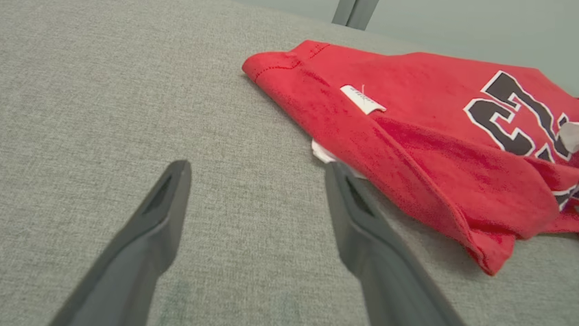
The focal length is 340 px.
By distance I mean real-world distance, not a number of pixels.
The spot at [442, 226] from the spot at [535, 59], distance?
around 32.4 inches
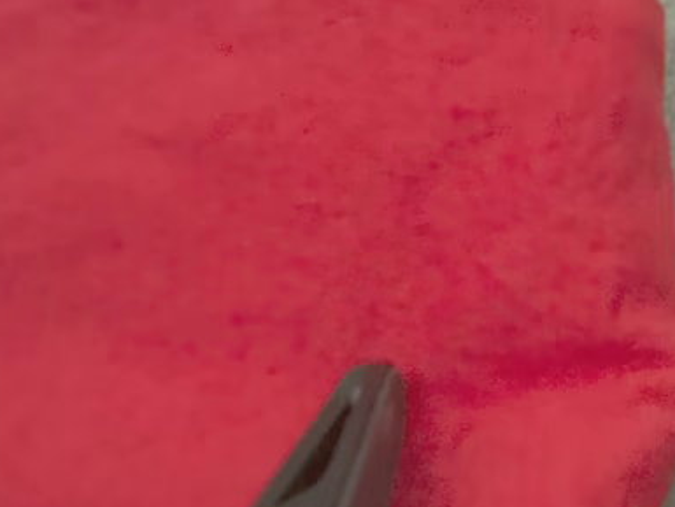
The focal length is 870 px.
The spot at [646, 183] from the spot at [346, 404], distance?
around 1.7 inches
